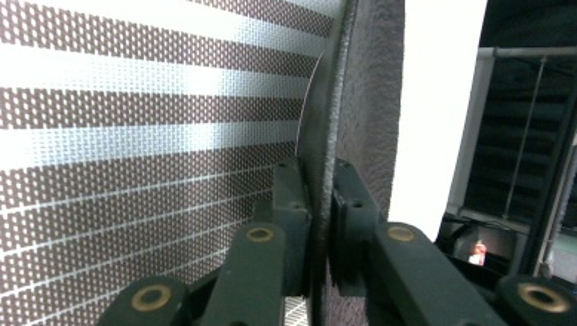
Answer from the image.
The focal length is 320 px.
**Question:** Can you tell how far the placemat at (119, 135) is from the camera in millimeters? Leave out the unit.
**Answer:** 108

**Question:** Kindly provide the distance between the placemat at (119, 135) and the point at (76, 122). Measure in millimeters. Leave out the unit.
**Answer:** 14

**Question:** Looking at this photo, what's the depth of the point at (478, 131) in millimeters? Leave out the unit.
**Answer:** 1504

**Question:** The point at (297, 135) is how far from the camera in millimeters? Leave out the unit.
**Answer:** 171

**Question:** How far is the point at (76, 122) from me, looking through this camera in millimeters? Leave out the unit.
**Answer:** 98

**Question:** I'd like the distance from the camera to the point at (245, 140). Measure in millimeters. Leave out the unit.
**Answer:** 150

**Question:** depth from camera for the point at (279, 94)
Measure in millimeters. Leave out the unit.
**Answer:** 160

